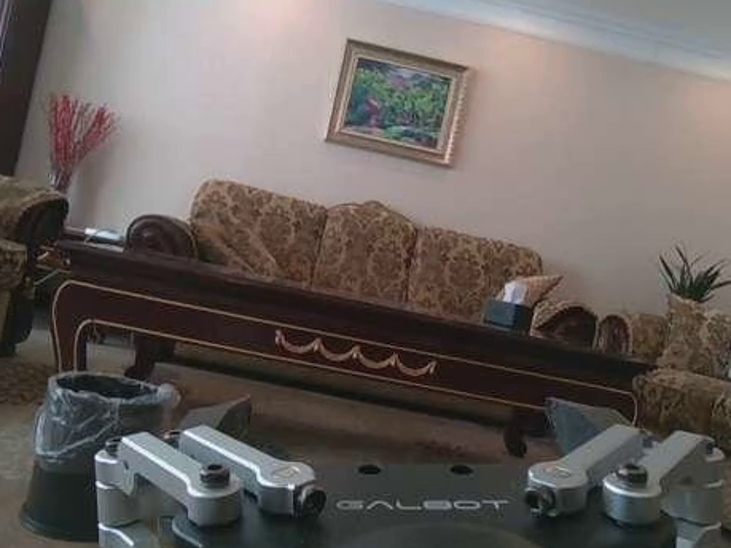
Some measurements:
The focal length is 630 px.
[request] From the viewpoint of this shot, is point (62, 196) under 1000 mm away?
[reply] nope
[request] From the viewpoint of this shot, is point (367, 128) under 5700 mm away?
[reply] yep
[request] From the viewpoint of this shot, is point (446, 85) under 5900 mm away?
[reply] yep
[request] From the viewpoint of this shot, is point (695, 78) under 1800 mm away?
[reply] nope
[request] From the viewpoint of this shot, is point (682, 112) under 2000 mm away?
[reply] nope
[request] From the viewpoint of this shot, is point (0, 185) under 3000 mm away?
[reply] yep
